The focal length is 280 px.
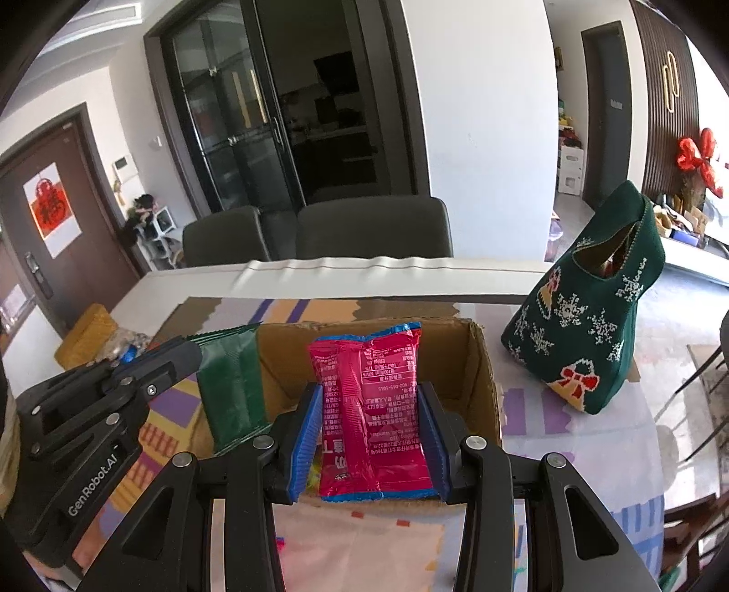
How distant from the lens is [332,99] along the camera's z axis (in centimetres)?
268.7

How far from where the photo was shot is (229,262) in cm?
82.3

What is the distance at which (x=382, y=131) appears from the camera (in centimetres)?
120.6

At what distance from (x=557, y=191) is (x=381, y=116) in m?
2.555

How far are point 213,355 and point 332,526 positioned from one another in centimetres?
22.9

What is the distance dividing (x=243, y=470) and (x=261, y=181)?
5.764ft

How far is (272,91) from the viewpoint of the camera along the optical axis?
1.035 meters

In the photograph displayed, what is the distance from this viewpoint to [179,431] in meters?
0.345

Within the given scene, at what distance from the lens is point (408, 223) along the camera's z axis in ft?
1.898

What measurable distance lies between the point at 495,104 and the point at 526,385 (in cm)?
109.6

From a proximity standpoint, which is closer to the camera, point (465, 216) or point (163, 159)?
point (465, 216)

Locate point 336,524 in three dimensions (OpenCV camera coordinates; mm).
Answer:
(-35, 226, 238)

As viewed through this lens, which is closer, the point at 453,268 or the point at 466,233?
the point at 453,268

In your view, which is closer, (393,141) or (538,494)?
(538,494)

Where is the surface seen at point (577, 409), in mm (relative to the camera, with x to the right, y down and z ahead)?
(253, 116, 258)

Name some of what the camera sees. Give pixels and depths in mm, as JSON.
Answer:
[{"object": "red snack packet", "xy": [369, 405], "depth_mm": 109}, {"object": "green snack packet", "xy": [230, 383], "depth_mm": 160}, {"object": "open cardboard box", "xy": [485, 387], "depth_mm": 193}]

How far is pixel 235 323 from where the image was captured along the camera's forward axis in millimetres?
522

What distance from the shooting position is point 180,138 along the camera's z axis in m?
1.246
